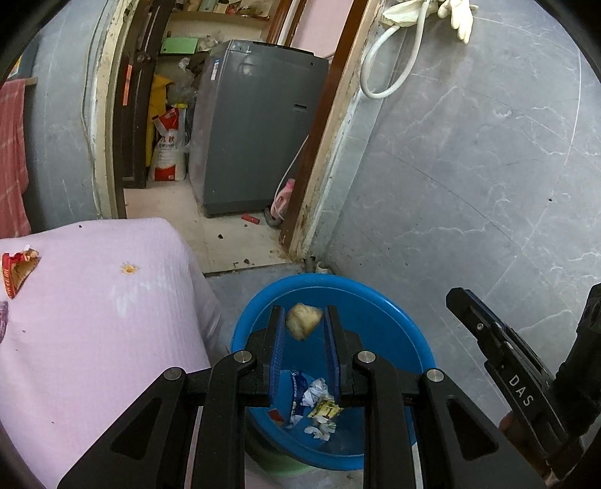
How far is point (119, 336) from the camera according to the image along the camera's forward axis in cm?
10.3

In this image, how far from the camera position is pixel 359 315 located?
354mm

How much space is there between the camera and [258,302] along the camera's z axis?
265 mm

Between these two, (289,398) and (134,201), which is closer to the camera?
(289,398)

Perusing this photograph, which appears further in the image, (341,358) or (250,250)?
(250,250)

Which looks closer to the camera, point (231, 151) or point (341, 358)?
point (341, 358)

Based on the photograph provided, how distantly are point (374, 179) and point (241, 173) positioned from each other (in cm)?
60.8

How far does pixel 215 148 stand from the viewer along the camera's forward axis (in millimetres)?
855

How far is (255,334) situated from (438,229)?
1.974 feet

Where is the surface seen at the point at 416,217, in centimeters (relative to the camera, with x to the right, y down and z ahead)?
(33.2, -10.5, 60.3)

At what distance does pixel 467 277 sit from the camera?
0.474m

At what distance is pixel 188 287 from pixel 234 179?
36.56 inches

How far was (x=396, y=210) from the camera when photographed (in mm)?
665

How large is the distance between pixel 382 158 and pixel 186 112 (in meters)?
1.229

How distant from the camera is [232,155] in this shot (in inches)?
36.11

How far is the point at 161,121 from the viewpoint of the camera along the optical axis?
1.028 metres

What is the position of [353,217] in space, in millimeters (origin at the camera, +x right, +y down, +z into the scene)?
(192, -133, 840)

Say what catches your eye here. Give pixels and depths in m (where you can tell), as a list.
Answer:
- orange crumb (128, 268): 0.144 m
- grey appliance (251, 127): 0.872 m
- torn red wrapper (16, 269)
- red-and-white sack (167, 150): 1.143 m
- tan crumpled scrap (303, 321): 0.120 m
